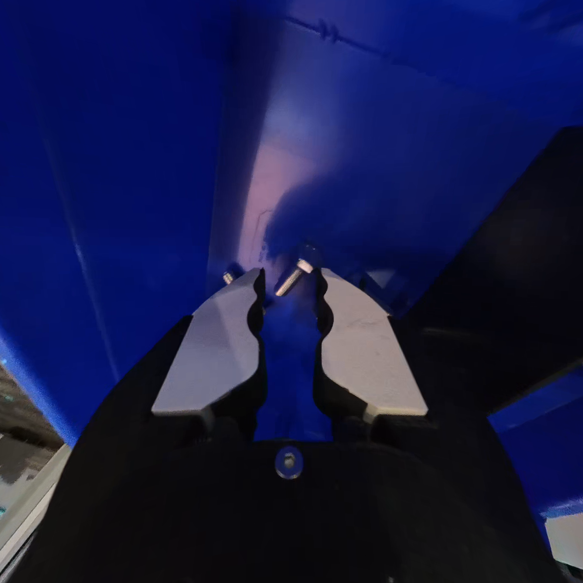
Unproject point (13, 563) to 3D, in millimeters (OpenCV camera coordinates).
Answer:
(-3126, 3065, 2754)

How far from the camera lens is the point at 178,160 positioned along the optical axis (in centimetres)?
9.9

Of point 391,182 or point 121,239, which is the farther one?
point 391,182

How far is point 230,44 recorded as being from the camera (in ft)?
0.319

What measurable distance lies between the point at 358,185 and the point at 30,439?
568.9 cm

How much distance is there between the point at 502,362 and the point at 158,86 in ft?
0.463

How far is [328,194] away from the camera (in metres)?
0.122

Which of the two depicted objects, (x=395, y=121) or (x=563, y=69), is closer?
(x=563, y=69)

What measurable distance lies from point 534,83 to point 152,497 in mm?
136

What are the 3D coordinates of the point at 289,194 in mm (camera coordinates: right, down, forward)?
(-1, -50, 126)

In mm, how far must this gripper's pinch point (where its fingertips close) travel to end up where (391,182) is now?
68

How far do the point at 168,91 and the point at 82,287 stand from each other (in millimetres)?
71

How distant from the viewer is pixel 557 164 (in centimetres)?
8.6

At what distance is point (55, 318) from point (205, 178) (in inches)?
3.33

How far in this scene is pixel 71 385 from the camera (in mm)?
94

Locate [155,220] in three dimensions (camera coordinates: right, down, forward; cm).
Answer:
(-5.6, -2.9, 10.1)

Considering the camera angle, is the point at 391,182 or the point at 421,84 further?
the point at 391,182

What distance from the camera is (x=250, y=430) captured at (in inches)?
6.04

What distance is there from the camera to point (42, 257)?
6.6cm

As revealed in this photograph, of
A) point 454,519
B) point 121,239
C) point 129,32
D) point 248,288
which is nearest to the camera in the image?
point 454,519

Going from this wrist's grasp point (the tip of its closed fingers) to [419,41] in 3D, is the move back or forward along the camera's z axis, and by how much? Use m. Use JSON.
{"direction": "back", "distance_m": 0.072}

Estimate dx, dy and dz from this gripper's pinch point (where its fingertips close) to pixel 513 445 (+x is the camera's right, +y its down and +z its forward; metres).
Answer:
(0.172, 0.130, 0.047)

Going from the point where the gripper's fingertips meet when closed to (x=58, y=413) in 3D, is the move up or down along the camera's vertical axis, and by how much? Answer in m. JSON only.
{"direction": "down", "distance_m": 0.057}

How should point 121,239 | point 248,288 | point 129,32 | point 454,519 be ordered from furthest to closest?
1. point 248,288
2. point 121,239
3. point 129,32
4. point 454,519

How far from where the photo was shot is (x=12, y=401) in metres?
2.955

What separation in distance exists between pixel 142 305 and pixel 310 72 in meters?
0.123

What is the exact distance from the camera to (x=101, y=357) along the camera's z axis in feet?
0.339
